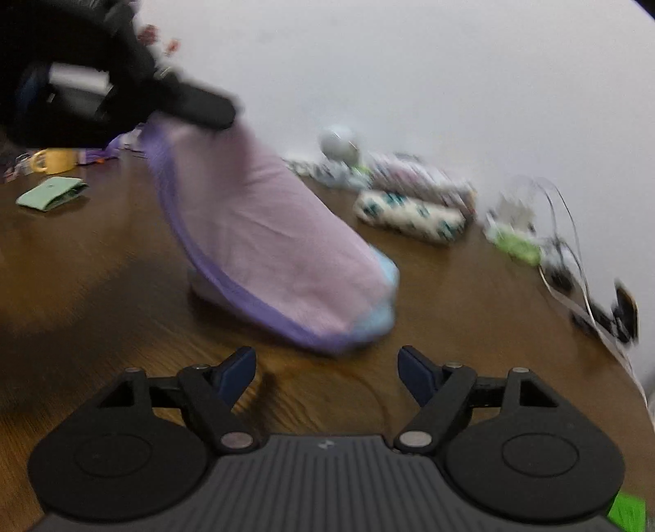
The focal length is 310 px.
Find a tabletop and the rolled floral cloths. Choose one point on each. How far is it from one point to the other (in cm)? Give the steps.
Tabletop: at (102, 287), depth ~ 21.8 cm
Rolled floral cloths: at (413, 217), depth ~ 41.0 cm
Difference across the image ~ 33.4 cm
Depth difference = 41.0 - 21.8 = 19.2 cm
Total distance = sqrt(difference across the image**2 + depth difference**2) = sqrt(33.4**2 + 19.2**2) = 38.5 cm
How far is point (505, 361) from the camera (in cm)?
22.5
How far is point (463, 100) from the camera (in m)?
0.522
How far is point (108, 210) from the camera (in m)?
0.362
